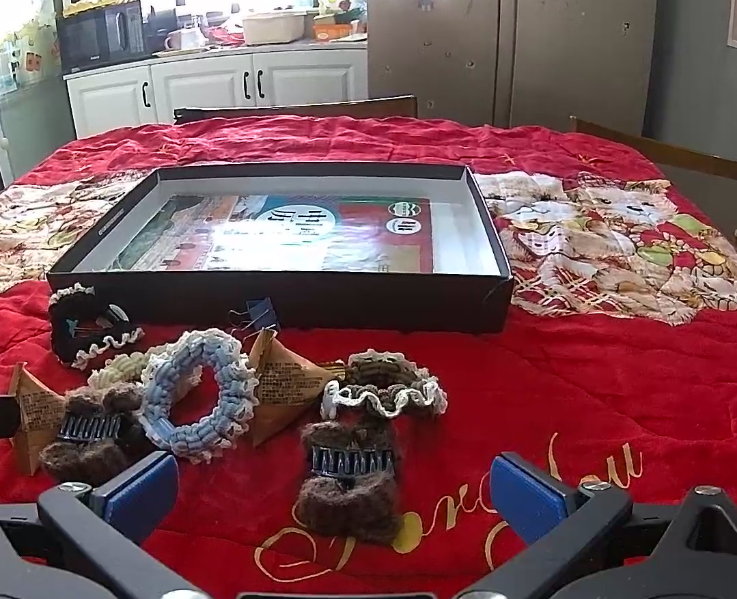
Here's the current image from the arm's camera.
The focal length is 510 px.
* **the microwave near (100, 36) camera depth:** 174.8 cm.
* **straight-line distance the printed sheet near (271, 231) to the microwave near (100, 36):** 199.8 cm.
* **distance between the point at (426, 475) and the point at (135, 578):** 18.7 cm.
